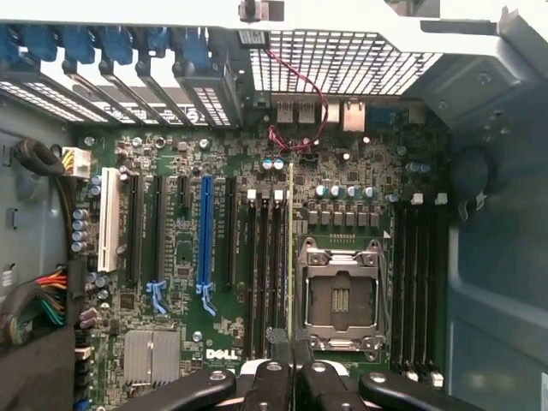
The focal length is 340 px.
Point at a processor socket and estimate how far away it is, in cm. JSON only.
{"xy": [341, 287], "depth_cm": 28.7}
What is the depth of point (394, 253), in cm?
29.0
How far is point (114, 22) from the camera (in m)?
0.143
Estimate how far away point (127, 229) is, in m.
0.291
